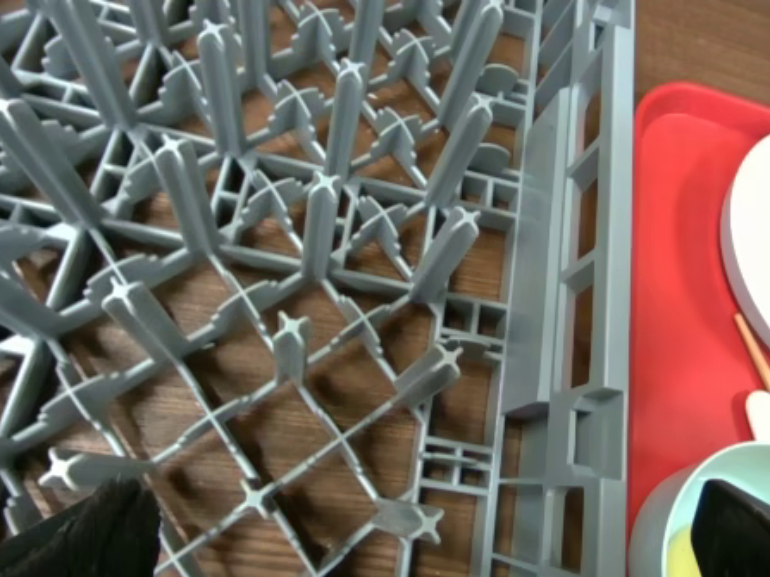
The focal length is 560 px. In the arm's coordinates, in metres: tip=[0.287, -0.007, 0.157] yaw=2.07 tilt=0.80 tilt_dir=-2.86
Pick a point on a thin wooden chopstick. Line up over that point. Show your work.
Thin wooden chopstick: pixel (763, 371)
Spot straight below the gripper: (343, 501)
Gap right in the image ≈ 0.233 m
Gap up in the image ≈ 0.071 m
Image right, in the arm's axes = (cos(yaw), sin(yaw)) = (cos(2.07), sin(2.07)) = (-0.479, 0.878)
Image up, in the arm's axes = (-sin(yaw), cos(yaw)) = (-0.878, -0.479)
Move = gap right · image right + gap up · image up = 0.233 · (-0.479, 0.878) + 0.071 · (-0.878, -0.479) = (-0.174, 0.171) m
Goal = tip + move = (0.287, -0.007) + (-0.174, 0.171) = (0.113, 0.164) m
Length of the move = √((-0.174)² + 0.171²) = 0.244 m
Lined up to begin with (within 0.02 m)? 0.244 ≥ 0.02, so no
